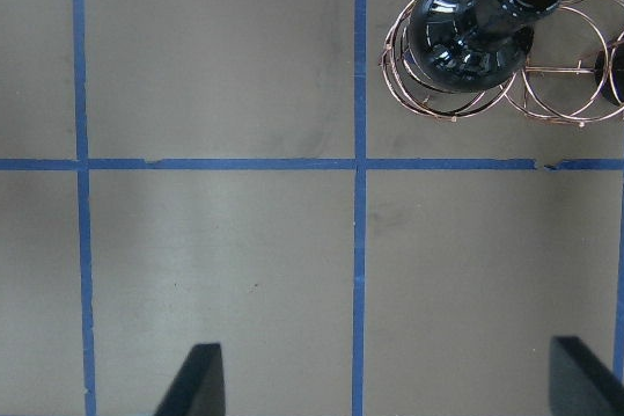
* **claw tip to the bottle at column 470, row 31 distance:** 17.3 cm.
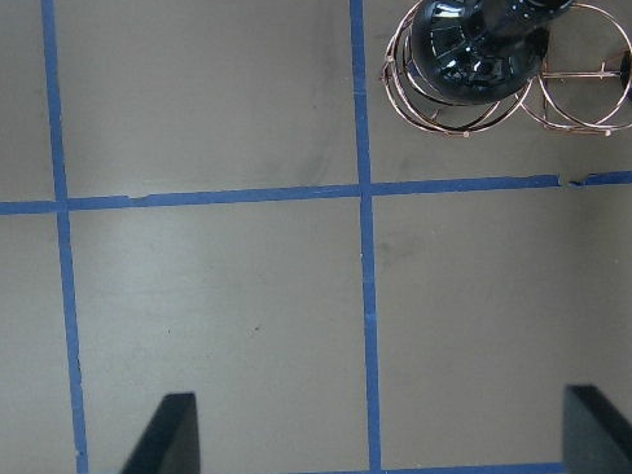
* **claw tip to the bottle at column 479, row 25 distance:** 18.0 cm.
